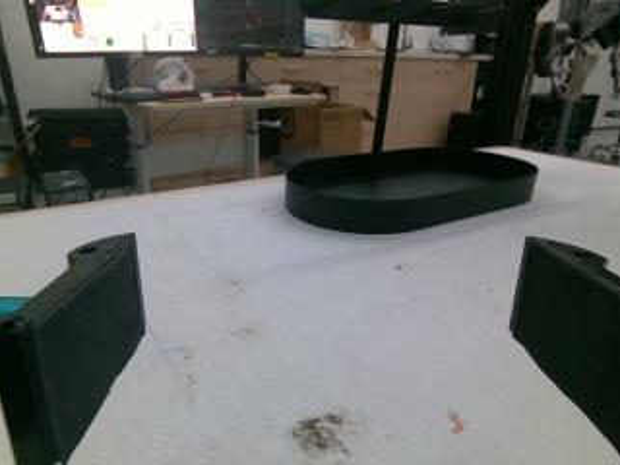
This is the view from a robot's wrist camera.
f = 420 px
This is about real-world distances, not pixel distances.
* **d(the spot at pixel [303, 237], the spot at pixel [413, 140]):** 244.3 centimetres
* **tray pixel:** [405, 206]
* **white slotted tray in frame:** no
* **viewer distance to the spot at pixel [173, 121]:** 179.8 centimetres
